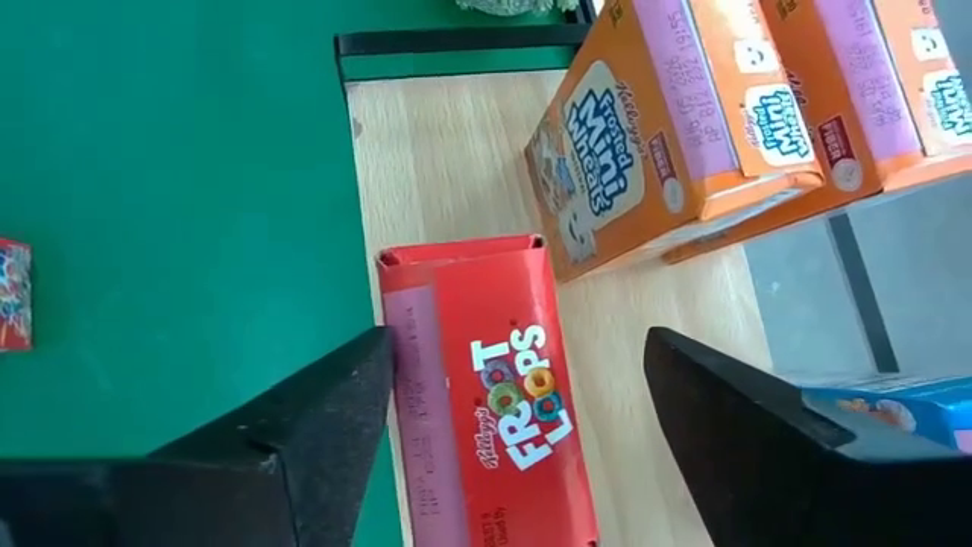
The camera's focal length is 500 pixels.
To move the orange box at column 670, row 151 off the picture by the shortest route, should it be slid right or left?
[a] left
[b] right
b
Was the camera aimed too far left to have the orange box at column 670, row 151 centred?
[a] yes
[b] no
a
